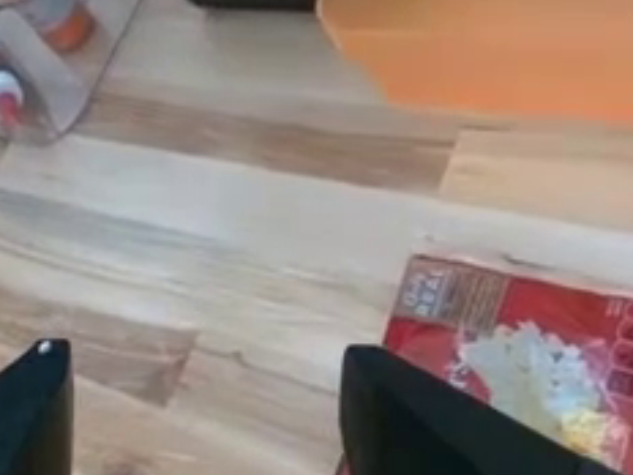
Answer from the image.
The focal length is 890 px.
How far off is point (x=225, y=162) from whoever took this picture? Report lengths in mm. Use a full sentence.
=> The distance between the lens and point (x=225, y=162) is 468 millimeters.
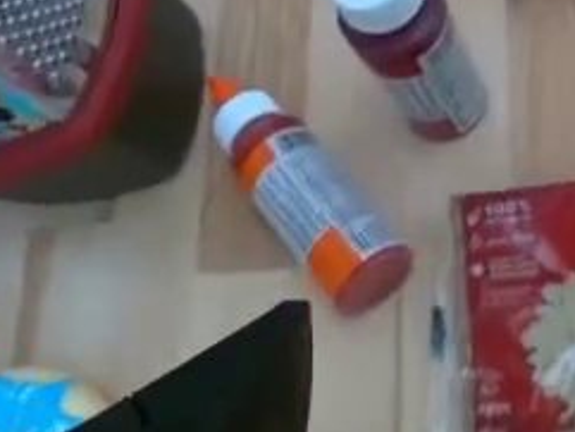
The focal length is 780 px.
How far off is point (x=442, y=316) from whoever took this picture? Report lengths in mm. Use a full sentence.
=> The distance between the lens and point (x=442, y=316) is 279 millimeters.
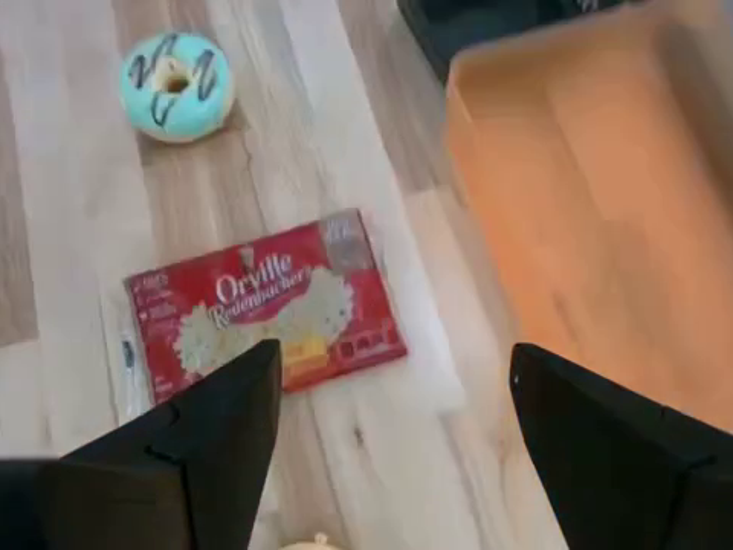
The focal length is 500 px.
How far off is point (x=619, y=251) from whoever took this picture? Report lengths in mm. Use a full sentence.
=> The distance between the lens and point (x=619, y=251) is 350 millimeters.
